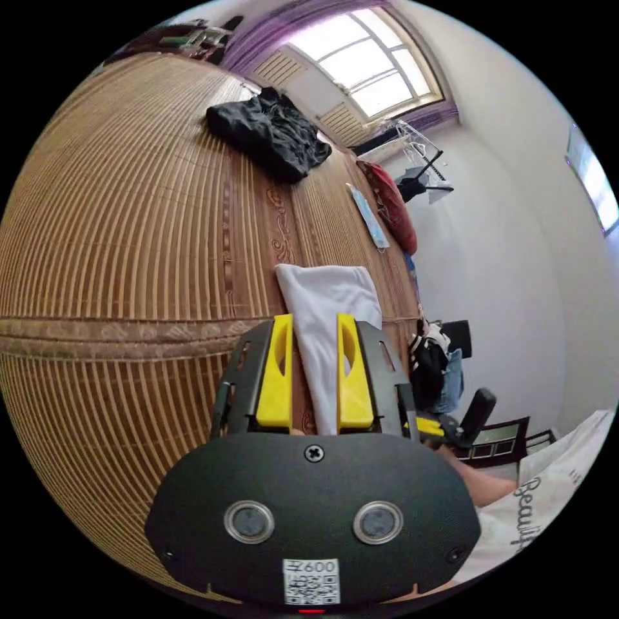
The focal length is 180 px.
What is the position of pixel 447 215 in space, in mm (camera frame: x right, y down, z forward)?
(2581, -1907, 2594)

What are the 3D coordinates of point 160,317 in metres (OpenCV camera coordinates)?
(-0.153, 0.002, 0.143)

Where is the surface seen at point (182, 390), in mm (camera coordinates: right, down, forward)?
(-132, 76, 146)

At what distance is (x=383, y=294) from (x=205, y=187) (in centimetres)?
63.4

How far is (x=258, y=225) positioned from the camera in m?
0.272

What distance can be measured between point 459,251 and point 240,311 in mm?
3744

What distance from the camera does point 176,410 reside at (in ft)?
0.444

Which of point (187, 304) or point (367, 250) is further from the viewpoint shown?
point (367, 250)

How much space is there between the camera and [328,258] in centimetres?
41.7

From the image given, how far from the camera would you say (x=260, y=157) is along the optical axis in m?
0.290

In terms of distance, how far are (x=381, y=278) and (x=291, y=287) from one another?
0.524m

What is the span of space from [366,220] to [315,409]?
74.9cm

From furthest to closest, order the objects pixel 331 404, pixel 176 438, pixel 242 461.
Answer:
pixel 331 404, pixel 176 438, pixel 242 461

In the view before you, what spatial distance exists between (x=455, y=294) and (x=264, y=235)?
11.354 ft

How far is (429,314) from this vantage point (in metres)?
2.833

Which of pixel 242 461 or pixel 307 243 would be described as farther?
pixel 307 243

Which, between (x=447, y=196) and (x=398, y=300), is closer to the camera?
(x=398, y=300)

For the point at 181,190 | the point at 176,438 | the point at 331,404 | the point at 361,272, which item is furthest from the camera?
the point at 361,272

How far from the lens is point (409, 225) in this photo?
96.8 cm

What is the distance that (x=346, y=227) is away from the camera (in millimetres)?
556

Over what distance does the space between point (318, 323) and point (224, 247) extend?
0.615 feet

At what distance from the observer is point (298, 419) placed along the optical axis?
25.5 cm

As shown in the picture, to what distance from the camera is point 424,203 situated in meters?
2.857
